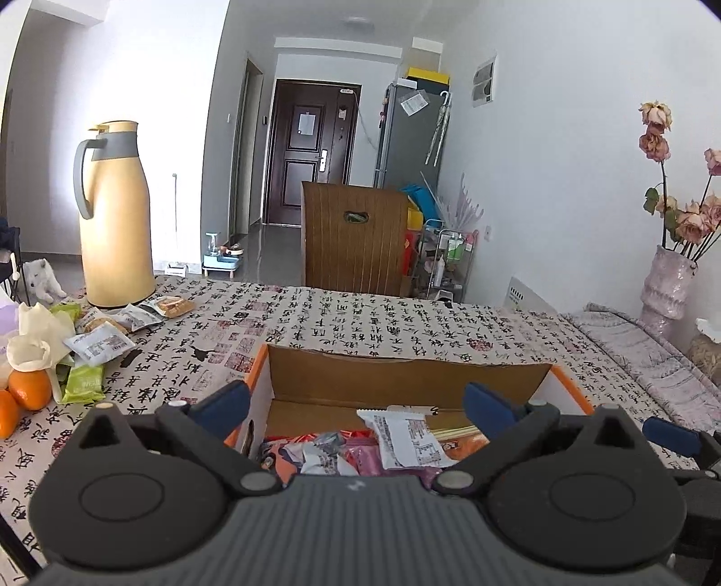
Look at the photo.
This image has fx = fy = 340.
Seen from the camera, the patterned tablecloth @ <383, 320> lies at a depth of 56.9 cm.
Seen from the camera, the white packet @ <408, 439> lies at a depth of 24.1 cm.
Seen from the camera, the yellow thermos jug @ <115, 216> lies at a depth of 42.1 cm.
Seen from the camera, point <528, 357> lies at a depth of 50.2 cm.
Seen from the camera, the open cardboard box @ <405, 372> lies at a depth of 33.6 cm.
